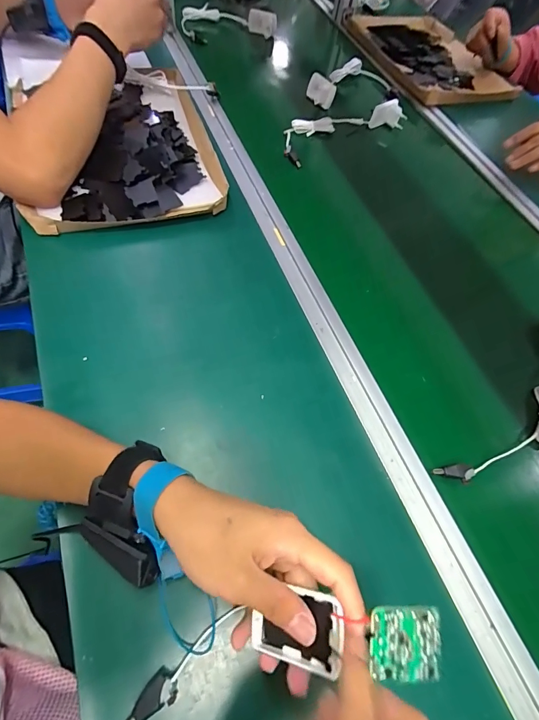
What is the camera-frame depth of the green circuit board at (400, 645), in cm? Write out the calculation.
Edges: (404, 606), (404, 684)
Physical size across the line of sight ≈ 4.4 cm
Size in pixels = 684 - 606 = 78 px
Focal length ≈ 370 px
Depth = focal length * physical size / size in pixels = 370 * 4.4 / 78 = 20.9 cm
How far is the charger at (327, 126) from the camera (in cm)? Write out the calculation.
Edges: (284, 151), (401, 107)
Physical size across the line of sight ≈ 22.6 cm
Size in pixels = sqrt((401 - 284)^2 + (151 - 107)^2) = 125 px
Depth = focal length * physical size / size in pixels = 370 * 22.6 / 125 = 66.9 cm
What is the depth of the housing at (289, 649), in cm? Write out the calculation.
Edges: (253, 611), (336, 680)
Physical size across the line of sight ≈ 6.6 cm
Size in pixels = sqrt((336 - 253)^2 + (680 - 611)^2) = 108 px
Depth = focal length * physical size / size in pixels = 370 * 6.6 / 108 = 22.6 cm
